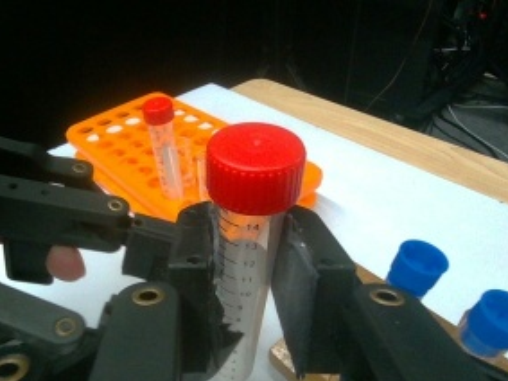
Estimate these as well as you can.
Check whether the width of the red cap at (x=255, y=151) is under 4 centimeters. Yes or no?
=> Yes.
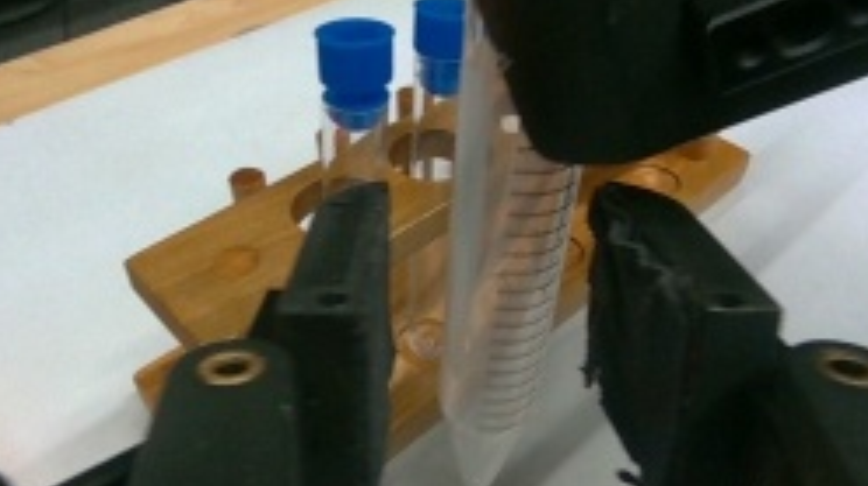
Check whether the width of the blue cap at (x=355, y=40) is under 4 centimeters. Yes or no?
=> Yes.
